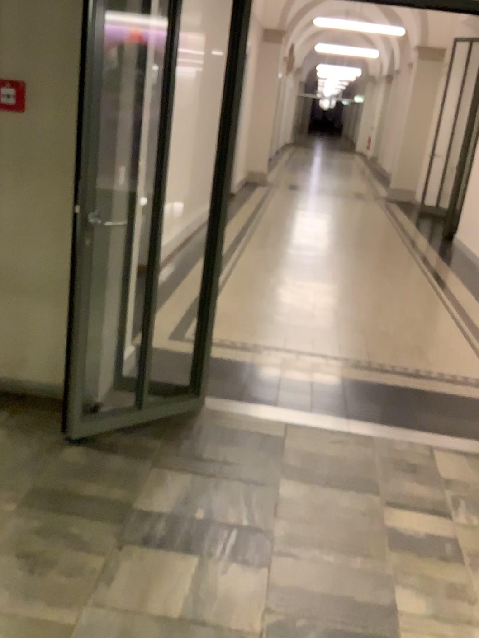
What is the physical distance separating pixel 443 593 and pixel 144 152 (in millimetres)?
2479

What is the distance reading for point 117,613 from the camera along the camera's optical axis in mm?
2333

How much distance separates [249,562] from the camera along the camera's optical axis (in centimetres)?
269

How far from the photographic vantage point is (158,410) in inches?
145

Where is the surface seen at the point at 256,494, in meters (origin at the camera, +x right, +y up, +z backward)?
(0.07, -0.76, -3.14)

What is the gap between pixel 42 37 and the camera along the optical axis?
3.34m

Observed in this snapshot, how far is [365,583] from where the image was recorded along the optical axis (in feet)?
8.69

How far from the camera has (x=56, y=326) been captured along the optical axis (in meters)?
3.71

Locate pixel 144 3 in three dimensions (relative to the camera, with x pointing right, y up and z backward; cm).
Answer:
(-44, 148, -342)

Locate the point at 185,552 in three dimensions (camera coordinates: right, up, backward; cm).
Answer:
(-20, -87, -269)

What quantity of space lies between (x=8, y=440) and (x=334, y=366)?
223 cm

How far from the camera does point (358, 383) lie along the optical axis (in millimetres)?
4555

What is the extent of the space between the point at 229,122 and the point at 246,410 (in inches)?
59.4

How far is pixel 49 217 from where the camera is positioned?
3.57 meters

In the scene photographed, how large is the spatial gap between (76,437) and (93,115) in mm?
1451

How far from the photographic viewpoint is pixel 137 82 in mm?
3605

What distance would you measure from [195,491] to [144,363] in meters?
0.80

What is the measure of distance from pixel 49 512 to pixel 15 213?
1503mm
